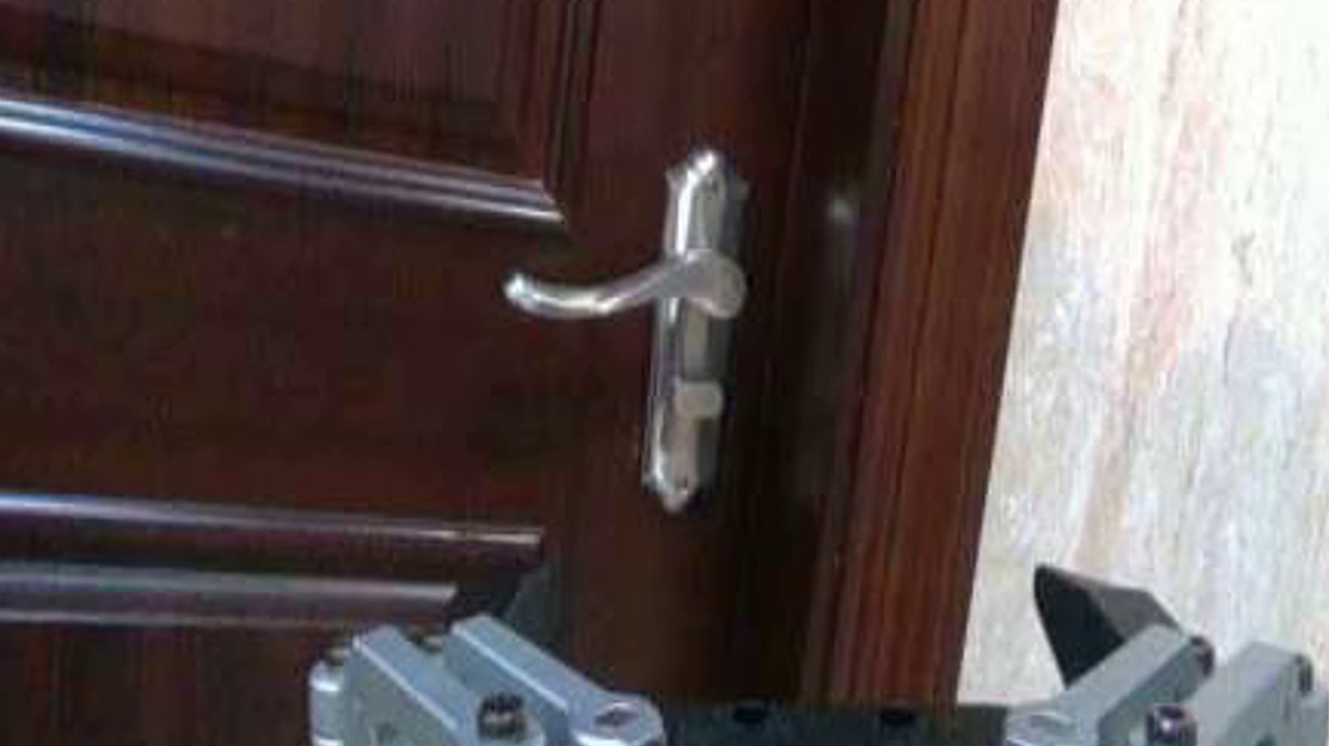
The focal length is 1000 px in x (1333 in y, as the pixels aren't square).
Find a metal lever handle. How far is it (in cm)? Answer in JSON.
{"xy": [698, 277], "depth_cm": 48.6}
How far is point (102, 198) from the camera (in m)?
0.445
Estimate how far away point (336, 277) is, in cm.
47.8
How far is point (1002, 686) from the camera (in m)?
0.504
